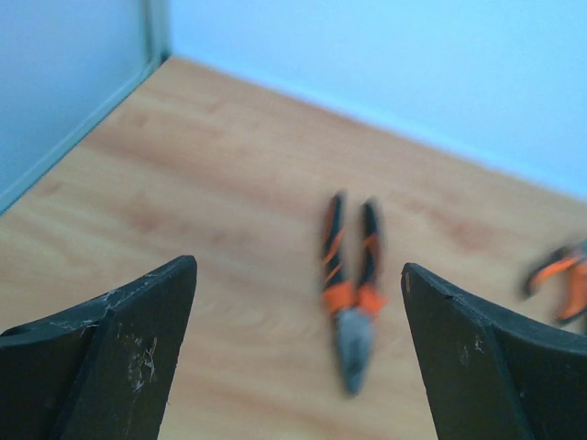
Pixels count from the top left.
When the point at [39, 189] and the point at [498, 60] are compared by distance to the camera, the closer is the point at [39, 189].
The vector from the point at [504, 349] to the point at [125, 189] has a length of 352 mm.
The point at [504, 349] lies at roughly 74 mm from the camera.
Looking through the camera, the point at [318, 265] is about 344 mm away.
